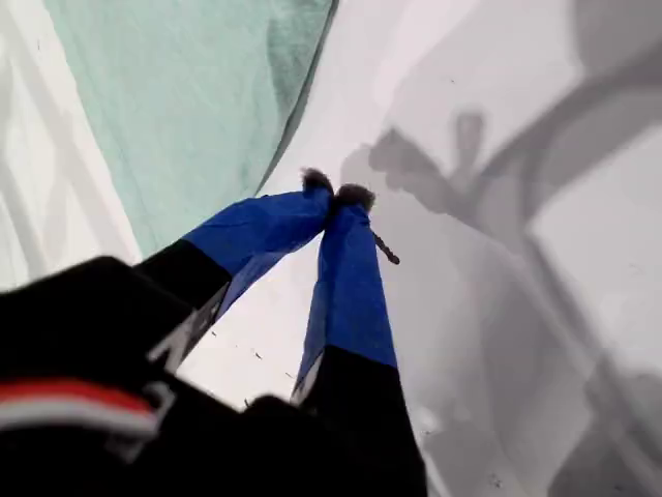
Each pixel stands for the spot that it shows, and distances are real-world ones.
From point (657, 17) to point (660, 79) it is 1.3 cm.
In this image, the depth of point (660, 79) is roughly 11.0 cm.
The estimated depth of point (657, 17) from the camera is 10.7 cm.
